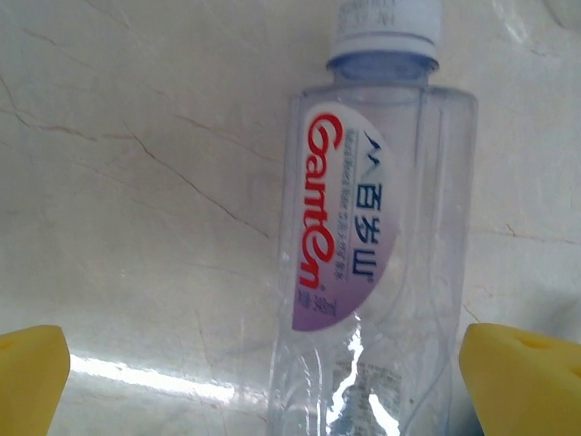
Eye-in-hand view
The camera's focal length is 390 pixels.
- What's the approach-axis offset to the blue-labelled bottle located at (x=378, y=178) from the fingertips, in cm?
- The fingertips would draw level with the blue-labelled bottle located at (x=378, y=178) after a forward move of 2.2 cm.
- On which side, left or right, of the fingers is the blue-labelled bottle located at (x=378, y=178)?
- With the gripper as reference, the blue-labelled bottle located at (x=378, y=178) sits to the right.
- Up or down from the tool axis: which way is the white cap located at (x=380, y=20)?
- In gripper coordinates, pointing straight at the white cap located at (x=380, y=20) requires the gripper to move up.
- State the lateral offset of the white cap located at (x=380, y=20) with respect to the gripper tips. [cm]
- To be in line with the white cap located at (x=380, y=20), the fingertips should slide 3.2 cm right.
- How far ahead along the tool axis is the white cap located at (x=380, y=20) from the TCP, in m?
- The forward distance from the fingertips along the gripper's axis to the white cap located at (x=380, y=20) is 0.049 m.
